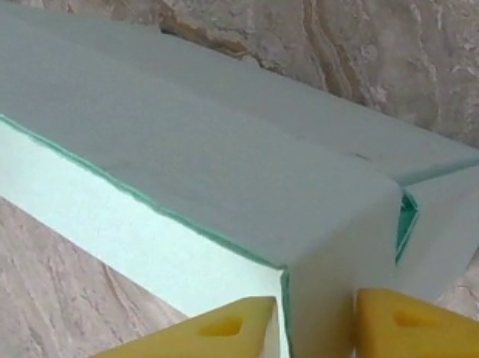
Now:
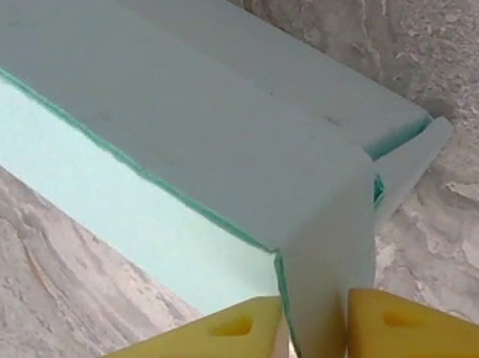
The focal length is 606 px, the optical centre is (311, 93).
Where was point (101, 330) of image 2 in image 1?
hidden
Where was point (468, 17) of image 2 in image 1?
out of view
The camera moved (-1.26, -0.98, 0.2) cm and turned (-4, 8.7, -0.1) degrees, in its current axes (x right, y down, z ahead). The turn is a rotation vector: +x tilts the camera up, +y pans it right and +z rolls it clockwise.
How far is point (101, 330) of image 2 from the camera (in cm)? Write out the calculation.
In image 1: hidden, so can't triangulate
Depth by eye ≈ 24.5 cm
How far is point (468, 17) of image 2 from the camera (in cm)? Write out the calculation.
In image 1: out of view, so can't triangulate
Depth by eye ≈ 19.9 cm
